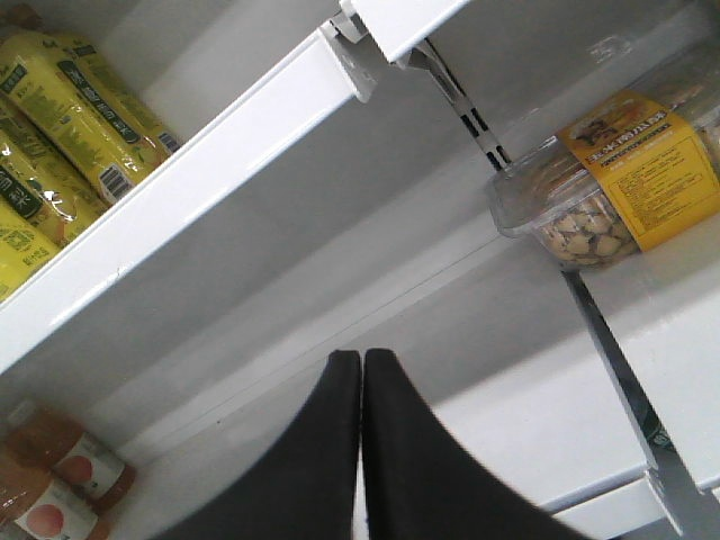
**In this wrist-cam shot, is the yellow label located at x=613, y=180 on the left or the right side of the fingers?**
Right.

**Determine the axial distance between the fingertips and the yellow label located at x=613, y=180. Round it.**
0.32 metres.

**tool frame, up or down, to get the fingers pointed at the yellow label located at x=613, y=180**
Down.

